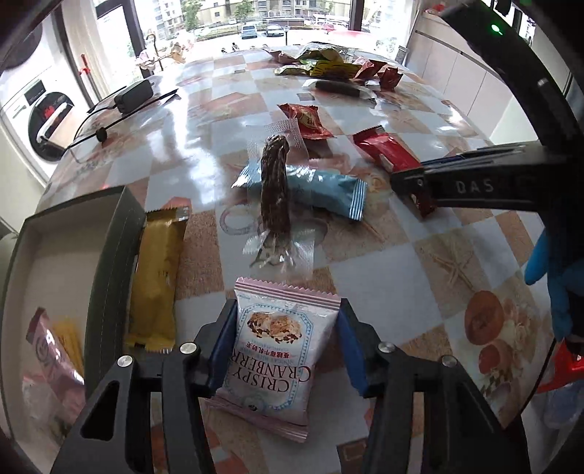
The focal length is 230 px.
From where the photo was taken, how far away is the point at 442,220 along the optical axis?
154mm

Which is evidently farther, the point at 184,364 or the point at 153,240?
the point at 153,240

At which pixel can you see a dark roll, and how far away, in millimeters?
(276, 186), 138 millimeters

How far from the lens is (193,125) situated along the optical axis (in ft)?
0.701

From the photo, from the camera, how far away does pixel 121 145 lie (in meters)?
0.213

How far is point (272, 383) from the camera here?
9.2 centimetres

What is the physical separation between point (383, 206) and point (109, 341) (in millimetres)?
212

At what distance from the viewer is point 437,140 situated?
206 millimetres

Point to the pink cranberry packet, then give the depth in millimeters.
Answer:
(277, 350), 97 millimeters

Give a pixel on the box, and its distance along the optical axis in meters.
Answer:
(110,233), 0.110 meters

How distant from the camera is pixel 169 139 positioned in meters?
0.204

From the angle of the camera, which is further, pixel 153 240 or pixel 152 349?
pixel 153 240

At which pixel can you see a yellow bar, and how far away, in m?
[157,277], 0.119 m

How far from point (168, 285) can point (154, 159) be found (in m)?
0.149

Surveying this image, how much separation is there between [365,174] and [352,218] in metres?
0.055

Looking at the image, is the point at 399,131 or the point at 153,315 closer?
the point at 153,315

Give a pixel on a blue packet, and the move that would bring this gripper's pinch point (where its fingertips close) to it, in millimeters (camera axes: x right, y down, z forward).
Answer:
(321, 190), offset (23, -74, 15)

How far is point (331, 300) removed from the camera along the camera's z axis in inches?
4.31

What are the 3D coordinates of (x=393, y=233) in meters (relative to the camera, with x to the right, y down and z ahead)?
(0.076, -0.011, 0.148)

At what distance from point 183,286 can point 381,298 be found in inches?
4.89

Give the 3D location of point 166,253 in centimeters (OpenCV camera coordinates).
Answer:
(-7.5, 0.3, 12.7)

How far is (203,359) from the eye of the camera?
7.2 centimetres
